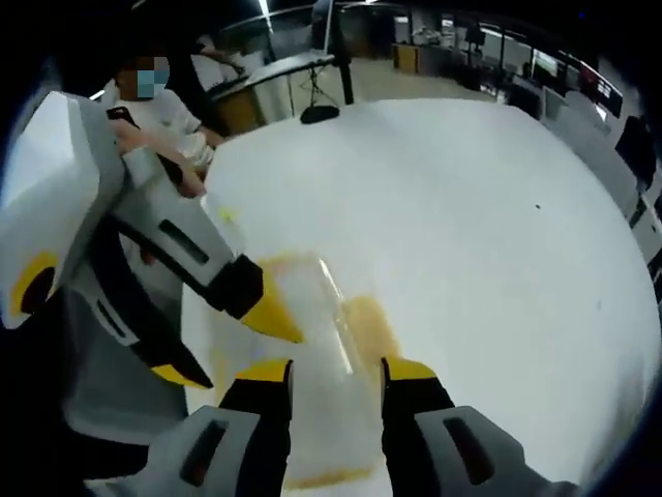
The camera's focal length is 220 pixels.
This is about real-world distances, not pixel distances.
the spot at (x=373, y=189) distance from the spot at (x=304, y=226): 115 millimetres.
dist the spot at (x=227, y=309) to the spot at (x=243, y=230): 236 millimetres.
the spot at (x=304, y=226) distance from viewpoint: 289 millimetres.
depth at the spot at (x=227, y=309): 93 millimetres.
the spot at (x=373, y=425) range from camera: 158 millimetres.
